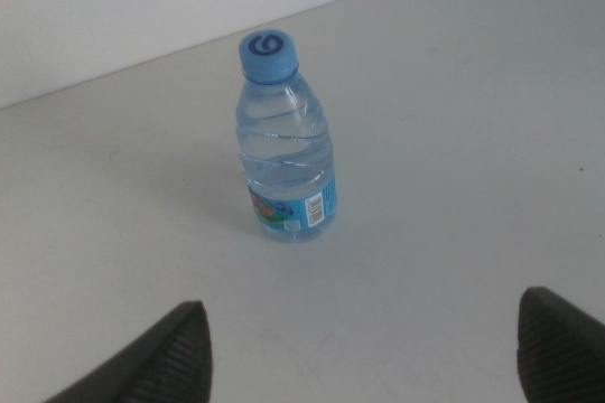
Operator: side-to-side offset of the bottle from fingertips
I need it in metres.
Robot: Left 0.045 meters.
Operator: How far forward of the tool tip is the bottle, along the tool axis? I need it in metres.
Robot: 0.202 meters.
